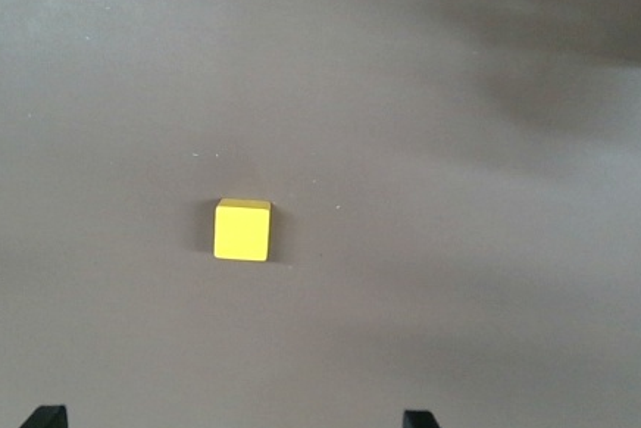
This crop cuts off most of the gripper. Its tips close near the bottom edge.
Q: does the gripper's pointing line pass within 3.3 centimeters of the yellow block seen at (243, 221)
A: Yes.
